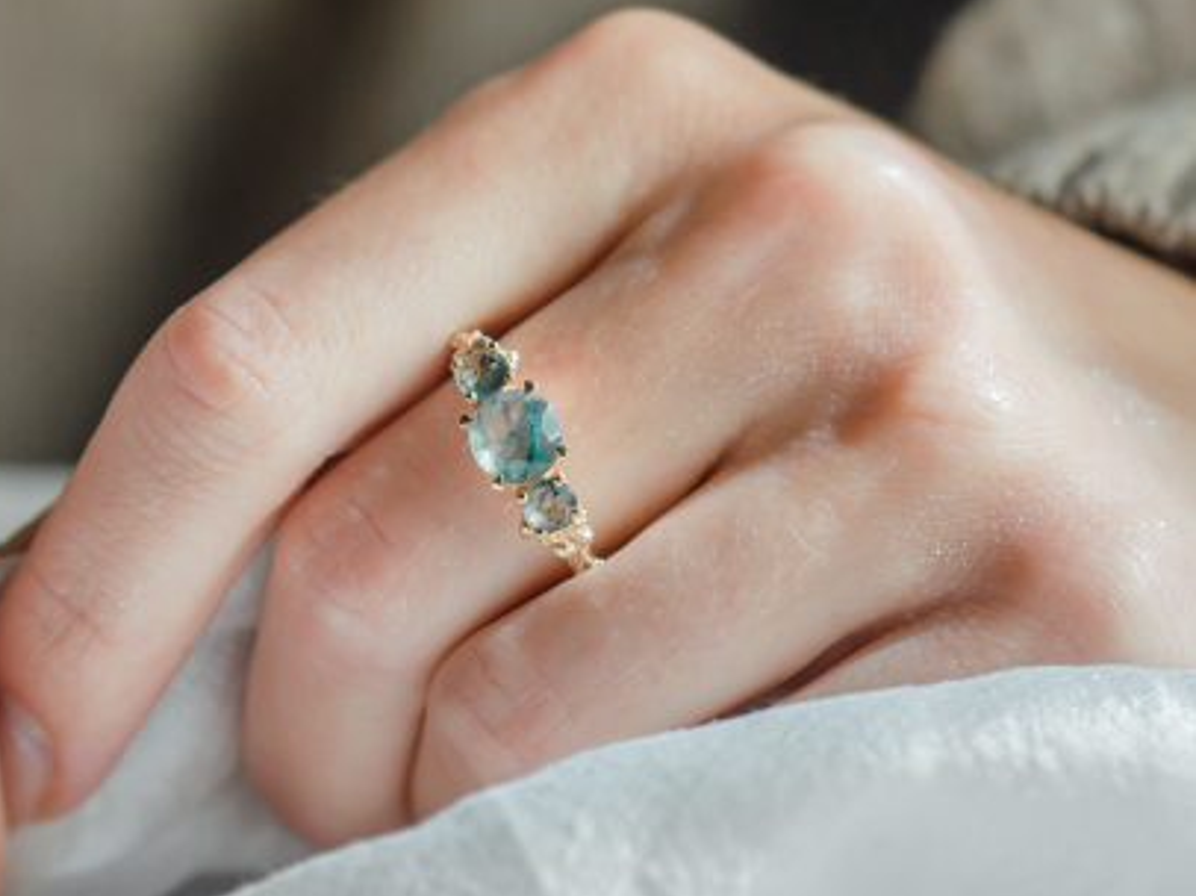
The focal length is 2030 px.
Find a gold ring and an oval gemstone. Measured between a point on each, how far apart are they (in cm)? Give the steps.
Gold ring: pixel (519, 446), depth ≈ 14.8 cm
Oval gemstone: pixel (514, 434), depth ≈ 14.9 cm
Gap in the image plane ≈ 0.1 cm
Depth gap = 14.9 - 14.8 = 0.1 cm
Distance = √(gap in the image plane² + depth gap²) = √(0.1² + 0.1²) = 0.1 cm
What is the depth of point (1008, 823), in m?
0.124
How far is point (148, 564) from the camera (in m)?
0.151
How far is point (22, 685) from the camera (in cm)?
15.5
